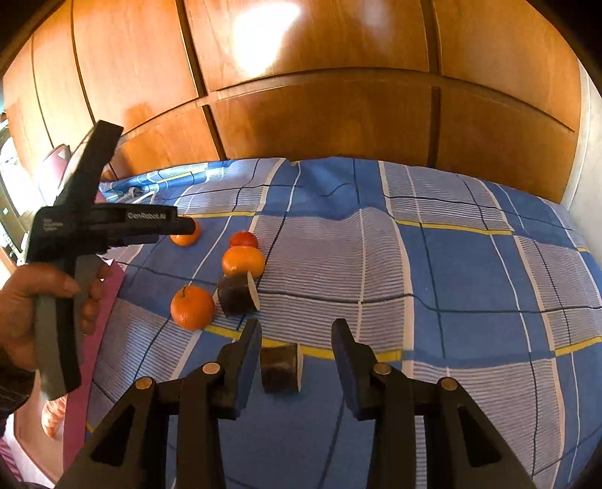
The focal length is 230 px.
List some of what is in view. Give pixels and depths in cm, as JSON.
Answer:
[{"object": "dark chunk", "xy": [280, 368], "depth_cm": 12.6}]

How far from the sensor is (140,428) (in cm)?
4.1

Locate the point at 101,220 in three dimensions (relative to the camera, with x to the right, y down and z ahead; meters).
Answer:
(-0.124, -0.026, 0.106)

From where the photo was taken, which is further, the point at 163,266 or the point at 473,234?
the point at 163,266

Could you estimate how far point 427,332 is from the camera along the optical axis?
5.63 inches

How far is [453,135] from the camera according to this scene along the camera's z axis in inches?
10.65

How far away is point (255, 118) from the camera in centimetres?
33.9

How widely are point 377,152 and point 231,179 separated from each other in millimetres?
248

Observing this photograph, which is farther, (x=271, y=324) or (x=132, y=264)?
(x=132, y=264)

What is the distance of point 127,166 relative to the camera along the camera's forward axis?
0.448 meters

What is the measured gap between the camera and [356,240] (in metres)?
0.220

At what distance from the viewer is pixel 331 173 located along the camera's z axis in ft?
1.001

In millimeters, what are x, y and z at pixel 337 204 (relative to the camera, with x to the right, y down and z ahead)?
(49, -68, 265)

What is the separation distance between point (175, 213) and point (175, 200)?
0.234 m

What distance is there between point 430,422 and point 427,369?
0.079 meters

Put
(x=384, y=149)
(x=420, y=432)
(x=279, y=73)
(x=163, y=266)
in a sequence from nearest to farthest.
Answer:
1. (x=420, y=432)
2. (x=163, y=266)
3. (x=279, y=73)
4. (x=384, y=149)

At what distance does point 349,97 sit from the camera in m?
0.281

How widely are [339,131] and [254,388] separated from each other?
366 millimetres
